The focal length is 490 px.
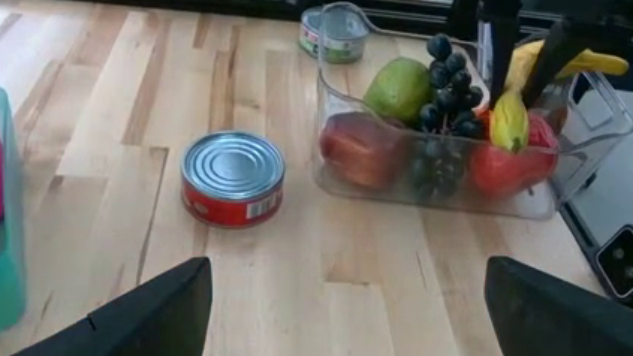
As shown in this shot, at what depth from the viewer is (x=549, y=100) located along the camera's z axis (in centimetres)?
49.0

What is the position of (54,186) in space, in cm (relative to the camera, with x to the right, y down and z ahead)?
(-21.5, 0.7, 39.2)

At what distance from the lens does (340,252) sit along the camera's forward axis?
1.262 feet

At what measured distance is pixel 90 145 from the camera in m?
0.43

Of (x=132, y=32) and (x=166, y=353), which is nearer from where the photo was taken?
(x=166, y=353)

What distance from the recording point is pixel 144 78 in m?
0.52

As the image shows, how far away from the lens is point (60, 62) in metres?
0.52

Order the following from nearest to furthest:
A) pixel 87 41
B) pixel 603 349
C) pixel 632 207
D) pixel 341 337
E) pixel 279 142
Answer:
1. pixel 603 349
2. pixel 341 337
3. pixel 279 142
4. pixel 87 41
5. pixel 632 207

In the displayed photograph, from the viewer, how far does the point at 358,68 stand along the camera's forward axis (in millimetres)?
600

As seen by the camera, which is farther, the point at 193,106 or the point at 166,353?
the point at 193,106

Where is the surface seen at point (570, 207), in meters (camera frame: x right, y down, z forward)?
(0.241, 0.028, 0.461)

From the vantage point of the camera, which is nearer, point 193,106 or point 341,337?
point 341,337

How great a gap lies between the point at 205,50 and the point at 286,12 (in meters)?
0.14

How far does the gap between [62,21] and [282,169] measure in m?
0.39

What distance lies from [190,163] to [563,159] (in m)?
0.30

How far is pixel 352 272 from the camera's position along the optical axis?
0.37 meters

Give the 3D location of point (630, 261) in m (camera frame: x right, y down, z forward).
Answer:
(0.240, 0.064, 0.370)

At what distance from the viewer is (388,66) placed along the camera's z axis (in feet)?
1.54

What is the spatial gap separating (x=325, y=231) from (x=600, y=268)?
22.8cm

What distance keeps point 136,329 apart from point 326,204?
35.6cm

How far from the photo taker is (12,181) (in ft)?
1.16

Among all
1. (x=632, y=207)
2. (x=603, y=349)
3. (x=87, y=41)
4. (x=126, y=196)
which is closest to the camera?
(x=603, y=349)

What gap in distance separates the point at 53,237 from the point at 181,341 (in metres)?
0.32
